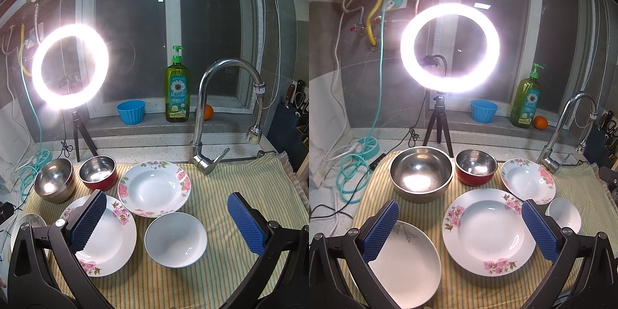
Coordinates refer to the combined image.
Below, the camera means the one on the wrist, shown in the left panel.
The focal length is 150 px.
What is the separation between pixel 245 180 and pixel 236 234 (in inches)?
6.78

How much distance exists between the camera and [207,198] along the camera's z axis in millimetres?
343

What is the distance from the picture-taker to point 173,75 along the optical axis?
431mm

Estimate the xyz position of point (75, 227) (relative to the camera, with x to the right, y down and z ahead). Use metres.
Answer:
(-0.046, 0.042, 0.068)

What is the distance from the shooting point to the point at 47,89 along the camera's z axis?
0.340 m

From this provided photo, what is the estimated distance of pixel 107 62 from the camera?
0.331 meters

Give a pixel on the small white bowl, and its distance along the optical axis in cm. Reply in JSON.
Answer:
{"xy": [176, 239], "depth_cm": 25.5}

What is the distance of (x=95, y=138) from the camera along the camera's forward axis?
0.580 meters

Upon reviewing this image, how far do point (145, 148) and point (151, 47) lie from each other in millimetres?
417

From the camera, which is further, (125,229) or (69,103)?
(69,103)

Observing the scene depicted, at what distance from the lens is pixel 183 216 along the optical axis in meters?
0.260

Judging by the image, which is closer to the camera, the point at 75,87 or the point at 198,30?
the point at 75,87

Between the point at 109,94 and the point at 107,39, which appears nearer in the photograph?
the point at 107,39

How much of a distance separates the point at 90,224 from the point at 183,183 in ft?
0.982

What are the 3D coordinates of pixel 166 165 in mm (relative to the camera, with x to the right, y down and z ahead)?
(34, 31, 410)

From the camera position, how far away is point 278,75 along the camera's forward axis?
35.5cm

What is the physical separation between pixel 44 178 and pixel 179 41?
672mm

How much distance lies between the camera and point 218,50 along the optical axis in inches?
18.37

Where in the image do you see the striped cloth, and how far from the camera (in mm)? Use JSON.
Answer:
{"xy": [236, 180], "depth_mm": 368}
